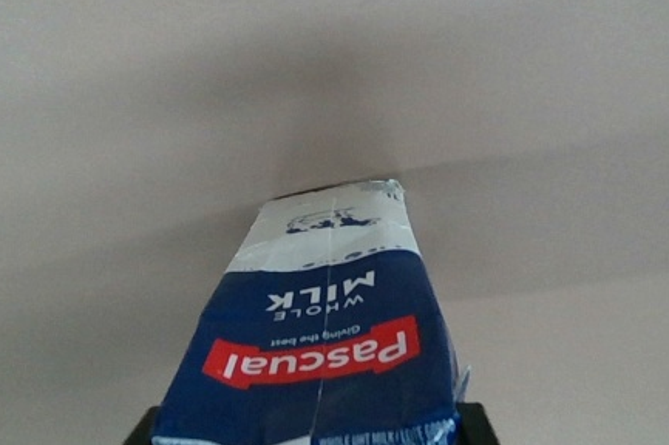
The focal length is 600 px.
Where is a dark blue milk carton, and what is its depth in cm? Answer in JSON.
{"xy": [306, 427], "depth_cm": 14.5}
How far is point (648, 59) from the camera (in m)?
0.280
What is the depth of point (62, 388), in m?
0.370
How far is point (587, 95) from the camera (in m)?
0.288
